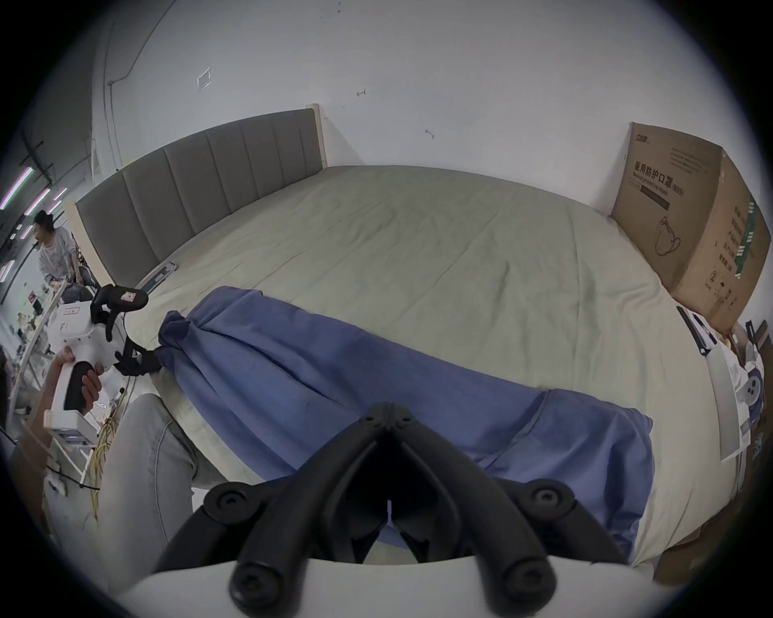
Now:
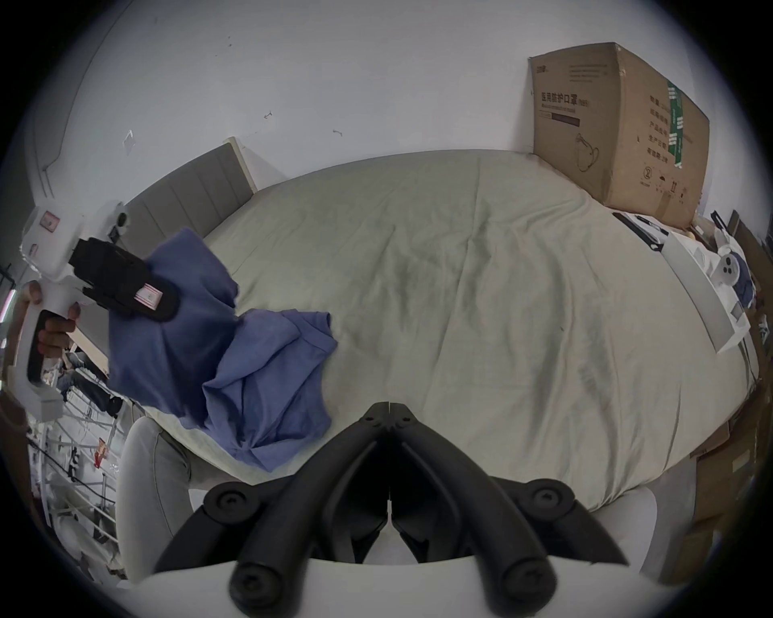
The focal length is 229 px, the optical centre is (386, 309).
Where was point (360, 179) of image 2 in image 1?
[452, 191]
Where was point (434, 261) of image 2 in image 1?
[552, 320]
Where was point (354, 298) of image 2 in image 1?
[473, 340]
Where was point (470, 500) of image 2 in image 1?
on the gripper
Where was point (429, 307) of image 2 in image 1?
[551, 375]
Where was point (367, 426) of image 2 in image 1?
on the gripper
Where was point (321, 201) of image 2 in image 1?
[411, 201]
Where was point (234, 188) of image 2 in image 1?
[305, 155]
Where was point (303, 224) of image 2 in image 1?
[394, 221]
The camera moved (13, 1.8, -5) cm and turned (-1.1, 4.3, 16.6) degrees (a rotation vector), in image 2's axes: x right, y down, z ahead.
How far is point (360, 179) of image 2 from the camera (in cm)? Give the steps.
Same point in image 1: (452, 191)
Lens distortion: too large to triangulate
Estimated depth ≈ 68.9 cm
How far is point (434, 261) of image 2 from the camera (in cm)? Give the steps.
Same point in image 1: (552, 320)
Lens distortion: too large to triangulate
Estimated depth ≈ 32.6 cm
